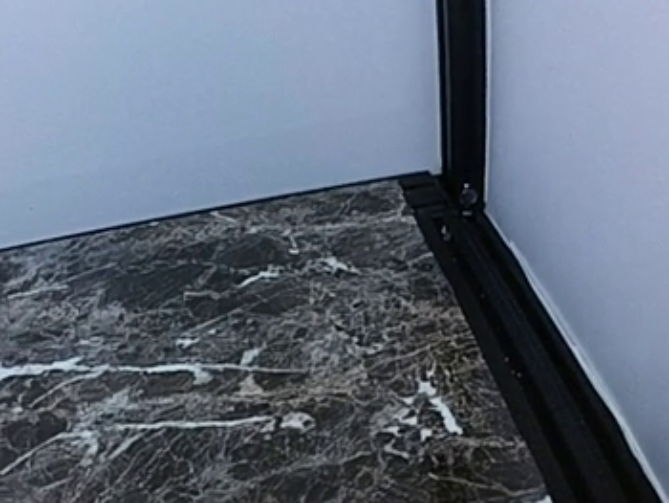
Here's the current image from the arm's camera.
camera proximity point (77,310) vs point (65,150): Point (77,310)
range point (358,18) to point (515,404): 11.7 inches
point (515,404) depth (from camera): 12.9 inches
point (614,190) depth value: 12.9 inches
distance from camera to point (383,207): 18.8 inches
lens-to-point (637,109) distance: 11.5 inches
